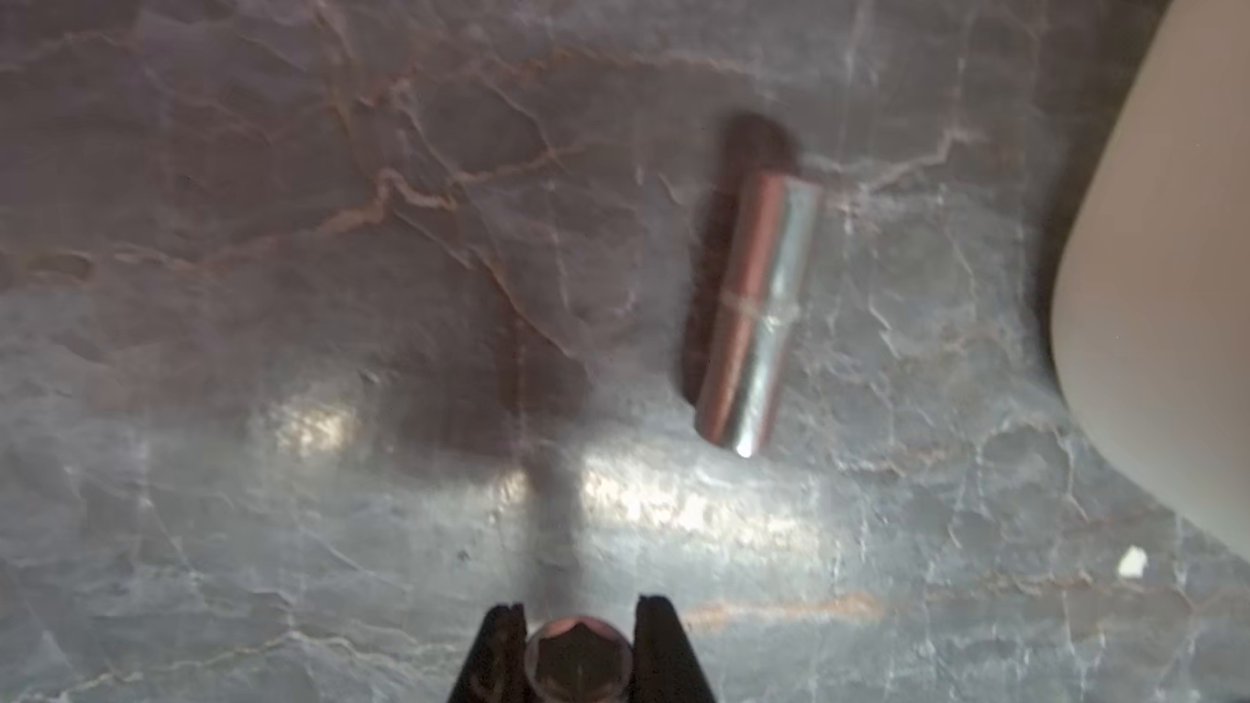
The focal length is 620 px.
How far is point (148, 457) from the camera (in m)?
0.119
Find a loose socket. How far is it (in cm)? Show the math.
Pixel: (752, 308)
Opposite edges: (727, 449), (786, 171)
Span in pixels = sqrt((786 - 727)^2 + (449 - 171)^2) = 284 px
Physical span: about 4.8 cm
Distance from the camera = focal length * physical span / span in pixels = 620 * 4.8 / 284 = 10.5 cm
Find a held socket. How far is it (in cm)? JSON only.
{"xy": [575, 687], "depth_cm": 7.9}
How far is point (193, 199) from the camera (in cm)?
11.0
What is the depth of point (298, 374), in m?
0.118
